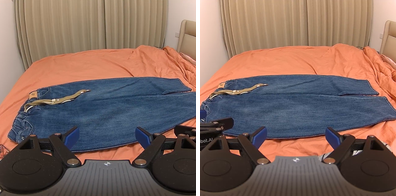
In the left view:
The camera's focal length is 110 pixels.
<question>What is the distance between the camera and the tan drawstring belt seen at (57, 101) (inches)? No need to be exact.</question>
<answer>20 in</answer>
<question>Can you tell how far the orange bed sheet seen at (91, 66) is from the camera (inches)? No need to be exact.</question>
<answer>33 in</answer>
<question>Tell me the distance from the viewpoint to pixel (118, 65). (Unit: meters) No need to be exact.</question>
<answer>0.83 m</answer>
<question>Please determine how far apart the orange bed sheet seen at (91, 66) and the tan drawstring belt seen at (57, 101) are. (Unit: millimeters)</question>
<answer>427 mm</answer>
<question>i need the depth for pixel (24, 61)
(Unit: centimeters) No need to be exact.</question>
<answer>140 cm</answer>
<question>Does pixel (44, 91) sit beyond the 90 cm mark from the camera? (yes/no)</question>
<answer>No</answer>
